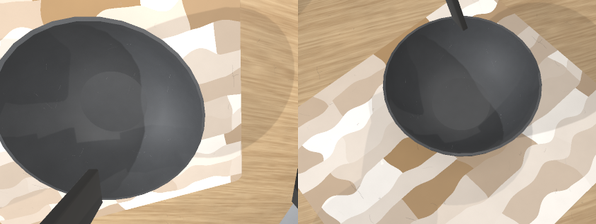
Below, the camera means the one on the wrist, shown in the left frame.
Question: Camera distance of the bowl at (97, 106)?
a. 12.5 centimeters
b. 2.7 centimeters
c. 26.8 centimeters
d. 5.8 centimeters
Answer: c.

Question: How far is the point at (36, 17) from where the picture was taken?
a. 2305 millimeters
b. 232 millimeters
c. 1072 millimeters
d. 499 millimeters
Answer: b.

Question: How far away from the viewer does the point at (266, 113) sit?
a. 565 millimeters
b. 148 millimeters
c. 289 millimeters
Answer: c.

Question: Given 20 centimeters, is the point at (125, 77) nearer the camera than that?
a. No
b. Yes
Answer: a.

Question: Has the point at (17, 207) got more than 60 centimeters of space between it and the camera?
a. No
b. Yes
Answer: a.

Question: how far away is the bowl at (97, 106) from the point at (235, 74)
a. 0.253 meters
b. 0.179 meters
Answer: b.

